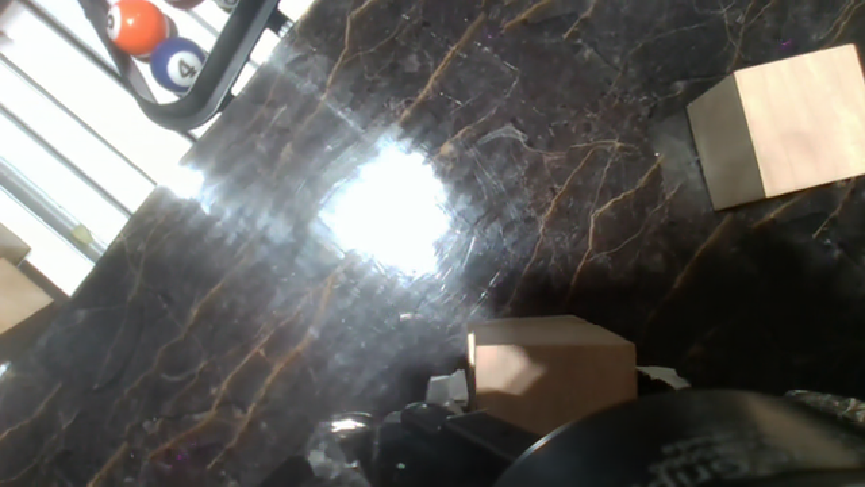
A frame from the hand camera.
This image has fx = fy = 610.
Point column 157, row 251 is 0 mm above the work surface.
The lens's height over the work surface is 284 mm.
